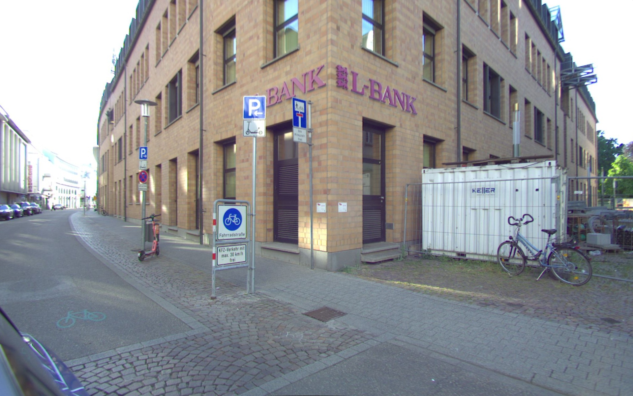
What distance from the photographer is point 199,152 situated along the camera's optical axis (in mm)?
12442

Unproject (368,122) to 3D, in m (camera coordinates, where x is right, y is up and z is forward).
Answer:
(1.52, 1.92, 8.77)

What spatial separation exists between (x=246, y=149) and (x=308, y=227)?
3430mm

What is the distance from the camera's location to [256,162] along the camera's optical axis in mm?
9416

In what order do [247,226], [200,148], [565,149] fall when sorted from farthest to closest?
[565,149], [200,148], [247,226]

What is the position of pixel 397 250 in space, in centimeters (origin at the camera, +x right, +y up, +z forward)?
(227, -138, 873)

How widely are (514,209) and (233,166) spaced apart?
340 inches

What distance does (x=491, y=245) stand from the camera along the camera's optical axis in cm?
791

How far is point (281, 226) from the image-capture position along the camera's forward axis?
9.19m

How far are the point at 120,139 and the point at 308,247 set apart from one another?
28.6 meters

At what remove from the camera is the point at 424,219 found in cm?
998

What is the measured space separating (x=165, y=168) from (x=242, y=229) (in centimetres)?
1278

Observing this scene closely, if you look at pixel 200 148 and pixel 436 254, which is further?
pixel 200 148

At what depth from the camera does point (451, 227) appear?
854cm

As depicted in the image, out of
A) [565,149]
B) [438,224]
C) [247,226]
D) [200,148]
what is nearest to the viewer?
[247,226]

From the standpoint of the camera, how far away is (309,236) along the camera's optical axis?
776 centimetres

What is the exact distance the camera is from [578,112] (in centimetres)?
3428

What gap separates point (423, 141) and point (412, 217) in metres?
2.40

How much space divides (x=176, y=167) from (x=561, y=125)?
96.4 ft

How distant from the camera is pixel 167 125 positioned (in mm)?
16856

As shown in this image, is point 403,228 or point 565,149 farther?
point 565,149

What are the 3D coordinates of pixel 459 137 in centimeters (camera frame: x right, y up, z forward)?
(516, 200, 1147)

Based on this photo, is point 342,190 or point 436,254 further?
point 436,254
